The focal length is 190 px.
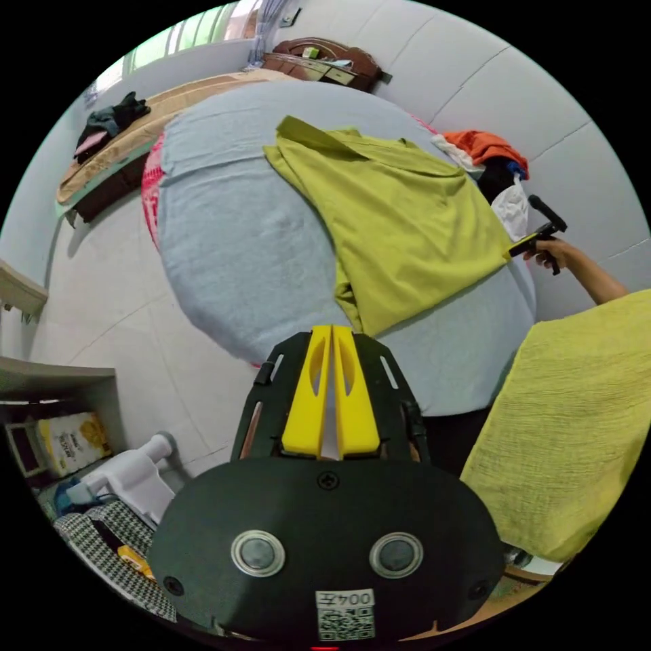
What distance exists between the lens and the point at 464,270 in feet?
1.147

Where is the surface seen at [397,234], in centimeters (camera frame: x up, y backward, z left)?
(17.4, -30.4, -12.1)

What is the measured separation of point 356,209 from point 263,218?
0.502ft

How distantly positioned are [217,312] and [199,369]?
1072 millimetres

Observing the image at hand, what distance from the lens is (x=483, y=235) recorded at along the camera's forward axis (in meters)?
0.436

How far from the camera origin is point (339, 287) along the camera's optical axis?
0.810 feet

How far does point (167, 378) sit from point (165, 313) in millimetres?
427

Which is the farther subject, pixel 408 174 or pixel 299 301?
pixel 408 174

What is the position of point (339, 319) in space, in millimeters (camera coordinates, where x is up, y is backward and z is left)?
(16, -250, -13)

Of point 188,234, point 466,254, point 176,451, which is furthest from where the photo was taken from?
point 176,451

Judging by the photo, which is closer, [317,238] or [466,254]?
[317,238]

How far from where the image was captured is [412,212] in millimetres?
338

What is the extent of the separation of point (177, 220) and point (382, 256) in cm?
32.2

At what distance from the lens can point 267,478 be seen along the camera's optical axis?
45 mm

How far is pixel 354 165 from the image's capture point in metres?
0.309

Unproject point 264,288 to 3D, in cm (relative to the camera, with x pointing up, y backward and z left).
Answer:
(5.5, -22.8, 8.3)

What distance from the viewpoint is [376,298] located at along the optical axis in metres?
0.248

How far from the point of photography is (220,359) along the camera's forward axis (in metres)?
1.041

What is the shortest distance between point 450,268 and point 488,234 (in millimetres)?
367

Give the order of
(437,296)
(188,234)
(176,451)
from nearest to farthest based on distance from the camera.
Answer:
(188,234)
(437,296)
(176,451)

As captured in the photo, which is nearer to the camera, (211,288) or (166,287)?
(211,288)

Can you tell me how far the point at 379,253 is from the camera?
26.8 centimetres

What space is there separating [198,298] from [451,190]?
72.7 centimetres
